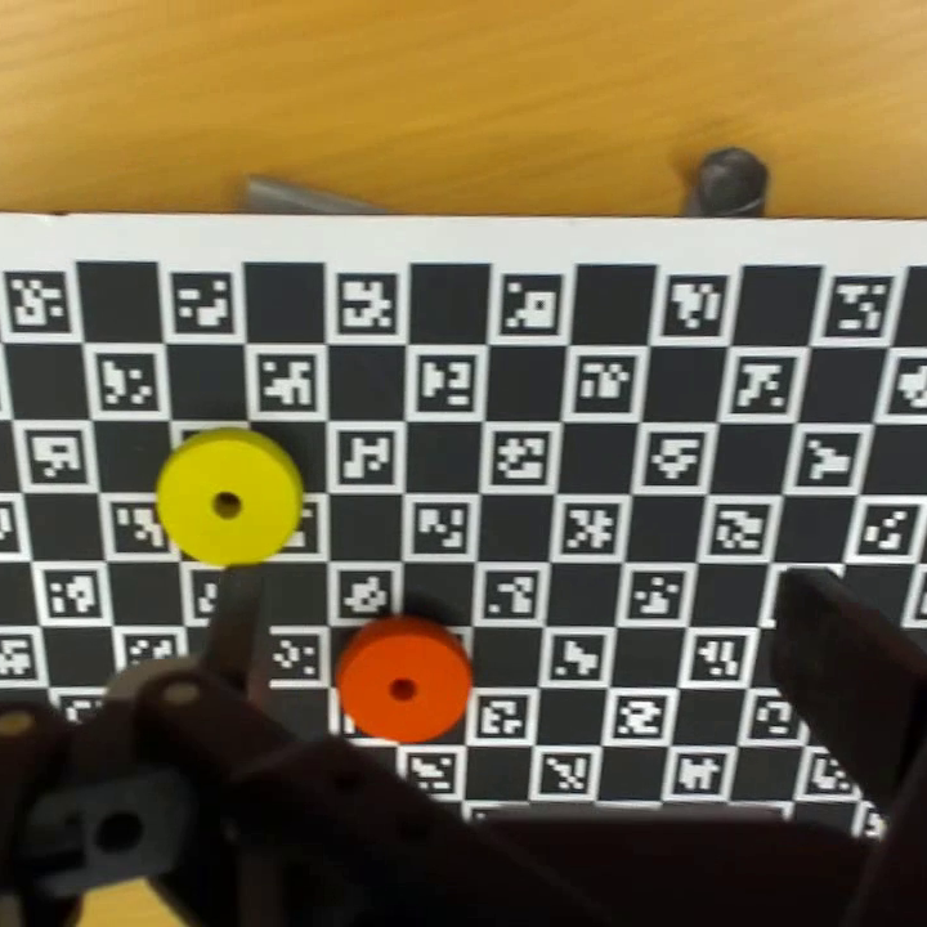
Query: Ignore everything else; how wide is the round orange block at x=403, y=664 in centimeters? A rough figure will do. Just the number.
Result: 4
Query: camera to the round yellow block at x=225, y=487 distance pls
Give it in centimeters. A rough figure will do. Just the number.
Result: 24
